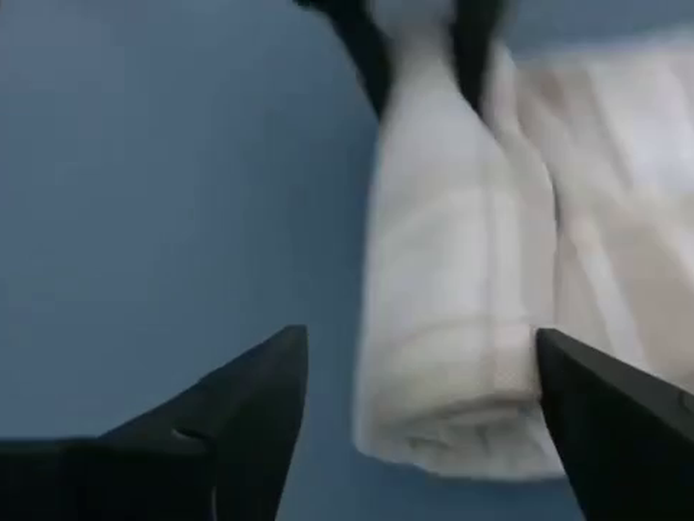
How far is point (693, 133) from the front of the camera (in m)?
0.181

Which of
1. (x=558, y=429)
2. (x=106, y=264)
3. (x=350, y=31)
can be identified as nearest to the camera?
(x=558, y=429)

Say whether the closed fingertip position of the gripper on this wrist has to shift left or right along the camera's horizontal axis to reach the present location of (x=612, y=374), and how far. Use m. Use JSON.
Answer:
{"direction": "right", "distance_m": 0.028}

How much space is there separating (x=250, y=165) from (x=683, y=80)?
0.203 metres

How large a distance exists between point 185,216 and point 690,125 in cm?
22.9

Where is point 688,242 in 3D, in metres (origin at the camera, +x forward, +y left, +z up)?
(0.162, -0.125, 0.007)

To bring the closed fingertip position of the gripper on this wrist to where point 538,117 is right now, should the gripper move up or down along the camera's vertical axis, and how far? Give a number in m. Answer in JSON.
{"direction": "up", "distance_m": 0.080}

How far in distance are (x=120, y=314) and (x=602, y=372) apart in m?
0.199

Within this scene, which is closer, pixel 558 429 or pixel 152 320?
pixel 558 429

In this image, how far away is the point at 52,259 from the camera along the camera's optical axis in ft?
0.791

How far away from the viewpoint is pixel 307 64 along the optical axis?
27.0cm

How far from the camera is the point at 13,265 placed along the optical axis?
24.5 centimetres

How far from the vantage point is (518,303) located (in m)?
0.108

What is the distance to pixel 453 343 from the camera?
0.335 ft

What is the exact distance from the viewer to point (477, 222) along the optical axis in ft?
0.384

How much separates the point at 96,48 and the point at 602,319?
34.9 centimetres

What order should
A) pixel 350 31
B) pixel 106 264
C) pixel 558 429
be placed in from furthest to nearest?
1. pixel 106 264
2. pixel 350 31
3. pixel 558 429

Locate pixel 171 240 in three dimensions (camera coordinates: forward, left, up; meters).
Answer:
(0.230, 0.083, 0.009)

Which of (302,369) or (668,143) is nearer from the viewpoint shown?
(302,369)

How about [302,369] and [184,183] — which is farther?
[184,183]

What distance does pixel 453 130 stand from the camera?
5.27 inches

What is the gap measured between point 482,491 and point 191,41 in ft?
0.992

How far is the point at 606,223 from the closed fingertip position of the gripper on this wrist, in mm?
106

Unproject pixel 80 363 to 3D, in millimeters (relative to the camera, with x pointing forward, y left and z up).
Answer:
(207, 113, -44)

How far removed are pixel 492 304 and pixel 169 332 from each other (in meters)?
0.148

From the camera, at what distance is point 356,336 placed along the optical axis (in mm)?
184

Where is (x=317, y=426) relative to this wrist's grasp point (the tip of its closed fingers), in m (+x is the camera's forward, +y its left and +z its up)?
(0.062, 0.029, -0.041)
